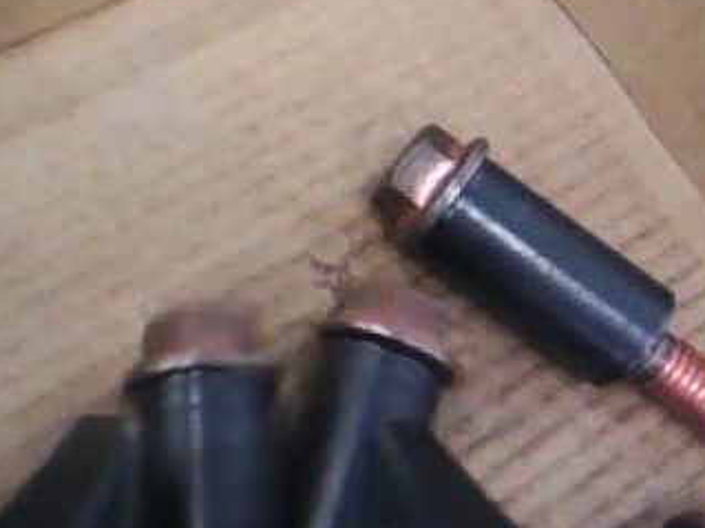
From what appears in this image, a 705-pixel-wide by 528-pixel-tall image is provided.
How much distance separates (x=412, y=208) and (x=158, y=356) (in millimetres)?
43

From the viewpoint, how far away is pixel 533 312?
158 mm

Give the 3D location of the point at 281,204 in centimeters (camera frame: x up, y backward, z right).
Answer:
(0.9, -16.8, -1.1)

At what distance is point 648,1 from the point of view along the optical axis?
0.17m

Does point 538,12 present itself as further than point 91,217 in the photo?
Yes

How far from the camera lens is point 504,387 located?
0.17 meters

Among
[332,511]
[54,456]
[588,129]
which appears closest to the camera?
[54,456]

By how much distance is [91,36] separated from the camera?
16.8cm

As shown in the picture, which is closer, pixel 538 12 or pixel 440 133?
pixel 440 133

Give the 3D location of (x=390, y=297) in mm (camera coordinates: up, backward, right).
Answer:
(-5, -154, 5)

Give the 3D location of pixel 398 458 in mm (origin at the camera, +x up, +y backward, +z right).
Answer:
(-21, -118, 5)

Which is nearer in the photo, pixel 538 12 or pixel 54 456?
pixel 54 456

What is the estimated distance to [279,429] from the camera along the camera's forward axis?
5.79 inches

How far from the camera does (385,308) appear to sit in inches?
5.98

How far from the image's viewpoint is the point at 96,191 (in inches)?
6.32

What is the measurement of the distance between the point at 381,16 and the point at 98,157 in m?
0.06

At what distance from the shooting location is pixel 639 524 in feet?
0.55

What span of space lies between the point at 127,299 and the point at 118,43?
0.138 ft

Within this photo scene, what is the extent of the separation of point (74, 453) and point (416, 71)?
0.325 ft

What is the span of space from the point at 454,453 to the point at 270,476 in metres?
0.04

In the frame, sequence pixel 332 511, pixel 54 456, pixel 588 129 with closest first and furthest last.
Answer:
1. pixel 54 456
2. pixel 332 511
3. pixel 588 129

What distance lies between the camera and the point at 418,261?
0.17 metres

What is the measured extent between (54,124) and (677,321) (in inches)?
4.03
